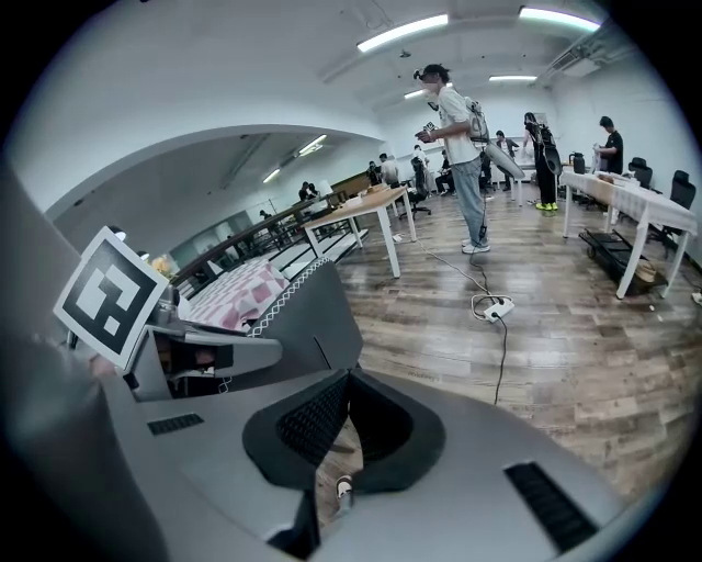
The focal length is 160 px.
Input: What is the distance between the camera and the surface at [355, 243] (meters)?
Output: I'd say 2.857 m.
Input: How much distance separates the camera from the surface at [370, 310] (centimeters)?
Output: Maybe 136.9 cm.
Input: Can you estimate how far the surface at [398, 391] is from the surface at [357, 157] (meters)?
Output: 6.303 m
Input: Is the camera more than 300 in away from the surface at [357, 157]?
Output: no
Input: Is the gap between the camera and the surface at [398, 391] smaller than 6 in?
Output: yes
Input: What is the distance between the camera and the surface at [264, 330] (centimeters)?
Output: Depth: 16.4 cm.
